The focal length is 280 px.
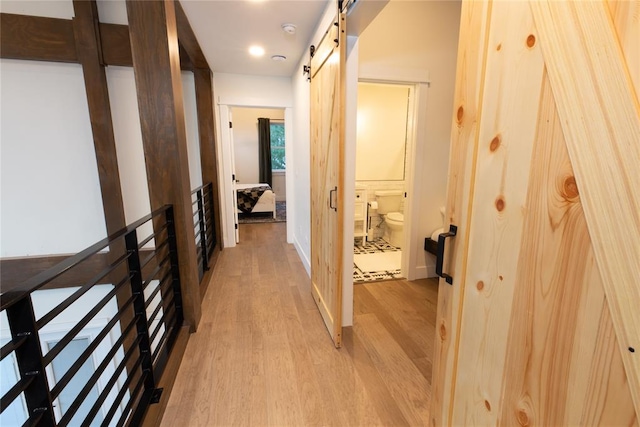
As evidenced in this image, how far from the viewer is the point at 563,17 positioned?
1.77ft

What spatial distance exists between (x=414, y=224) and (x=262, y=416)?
2257 mm

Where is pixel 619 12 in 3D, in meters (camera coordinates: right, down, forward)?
(0.49, -0.33, 0.46)

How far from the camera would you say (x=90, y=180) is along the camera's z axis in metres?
2.37

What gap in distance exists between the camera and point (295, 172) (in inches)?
160

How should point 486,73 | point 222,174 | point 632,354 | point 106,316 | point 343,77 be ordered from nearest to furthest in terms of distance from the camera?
1. point 632,354
2. point 486,73
3. point 343,77
4. point 106,316
5. point 222,174

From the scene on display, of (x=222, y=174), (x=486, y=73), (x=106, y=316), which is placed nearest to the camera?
(x=486, y=73)

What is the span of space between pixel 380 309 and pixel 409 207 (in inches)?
44.6

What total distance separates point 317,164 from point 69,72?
2.08 meters

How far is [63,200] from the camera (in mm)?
2361

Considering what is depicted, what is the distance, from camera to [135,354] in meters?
2.29

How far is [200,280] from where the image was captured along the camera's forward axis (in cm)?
297

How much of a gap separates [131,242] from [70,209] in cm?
147

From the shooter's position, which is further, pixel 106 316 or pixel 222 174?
pixel 222 174

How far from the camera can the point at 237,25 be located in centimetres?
248

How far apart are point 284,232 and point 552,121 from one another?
4.70m

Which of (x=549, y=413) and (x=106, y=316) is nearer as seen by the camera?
(x=549, y=413)

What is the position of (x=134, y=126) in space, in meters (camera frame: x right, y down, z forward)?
(-1.51, -0.71, 2.32)

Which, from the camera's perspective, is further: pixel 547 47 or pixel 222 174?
pixel 222 174

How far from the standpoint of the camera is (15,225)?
2340mm

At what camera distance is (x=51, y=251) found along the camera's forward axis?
94.3 inches

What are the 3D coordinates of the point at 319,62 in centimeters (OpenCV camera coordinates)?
(0, -117, 220)

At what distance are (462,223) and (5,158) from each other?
3.27 m
